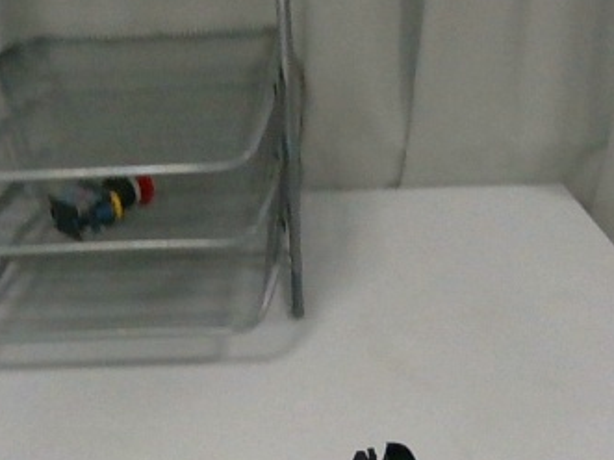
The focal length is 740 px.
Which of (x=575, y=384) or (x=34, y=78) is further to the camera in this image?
(x=34, y=78)

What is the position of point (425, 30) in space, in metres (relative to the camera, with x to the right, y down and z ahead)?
(0.116, -0.194, 0.747)

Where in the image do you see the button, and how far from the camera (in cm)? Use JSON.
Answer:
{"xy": [104, 203], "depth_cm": 54.6}

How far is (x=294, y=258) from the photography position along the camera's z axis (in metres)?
0.61

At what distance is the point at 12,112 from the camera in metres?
0.67

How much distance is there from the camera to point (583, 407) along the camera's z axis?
1.657 ft

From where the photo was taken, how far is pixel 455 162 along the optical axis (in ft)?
2.69

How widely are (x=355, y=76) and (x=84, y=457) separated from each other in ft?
1.53

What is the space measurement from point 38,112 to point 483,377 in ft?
1.51

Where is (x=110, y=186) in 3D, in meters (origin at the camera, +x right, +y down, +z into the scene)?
(-0.149, -0.032, 0.560)

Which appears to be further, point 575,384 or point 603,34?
point 603,34

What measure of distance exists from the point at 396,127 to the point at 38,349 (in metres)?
0.43

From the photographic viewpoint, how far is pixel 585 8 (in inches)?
29.72

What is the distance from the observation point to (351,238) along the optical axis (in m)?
0.73

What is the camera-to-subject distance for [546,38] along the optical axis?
29.79 inches

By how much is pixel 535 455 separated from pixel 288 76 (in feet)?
1.10

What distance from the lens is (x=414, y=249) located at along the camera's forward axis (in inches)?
28.08

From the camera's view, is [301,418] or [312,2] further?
[312,2]

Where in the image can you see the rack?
(112, 160)
